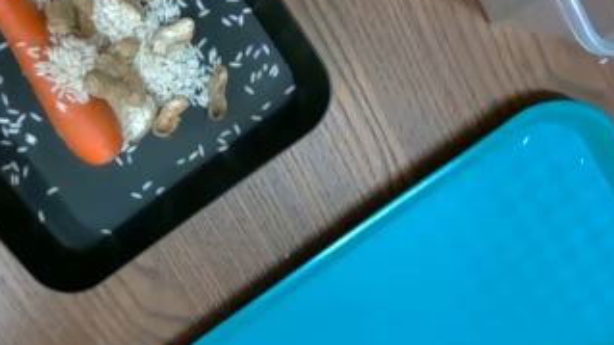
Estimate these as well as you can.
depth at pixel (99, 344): 14.5 inches
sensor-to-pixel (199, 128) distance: 13.8 inches
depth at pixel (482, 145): 15.1 inches
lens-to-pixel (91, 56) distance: 12.0 inches
